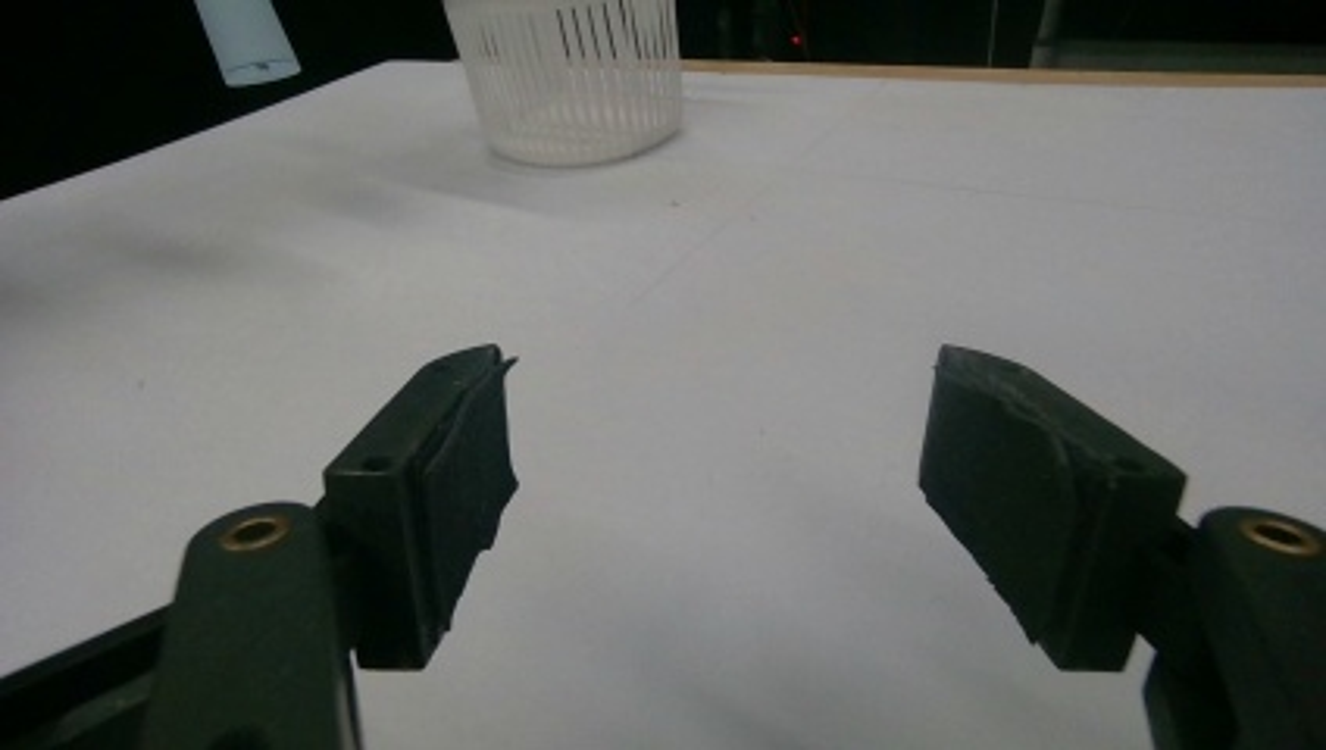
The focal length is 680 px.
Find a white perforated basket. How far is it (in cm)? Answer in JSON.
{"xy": [573, 64], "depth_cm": 33.4}
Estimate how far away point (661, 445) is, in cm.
19.6
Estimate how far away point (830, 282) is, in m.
0.25
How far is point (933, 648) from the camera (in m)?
0.14
